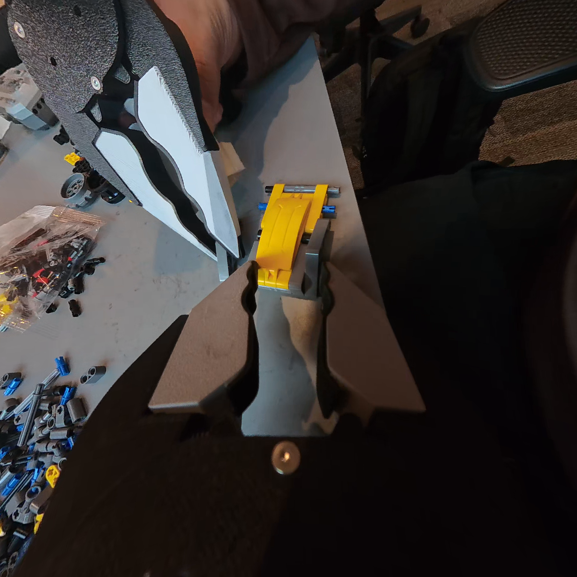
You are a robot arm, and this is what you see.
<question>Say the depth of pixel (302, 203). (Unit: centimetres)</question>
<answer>15.6 centimetres</answer>
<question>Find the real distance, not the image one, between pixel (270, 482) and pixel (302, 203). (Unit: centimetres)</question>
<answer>14.3 centimetres</answer>
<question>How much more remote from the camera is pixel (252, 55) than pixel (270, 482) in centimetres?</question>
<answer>13.4 centimetres</answer>
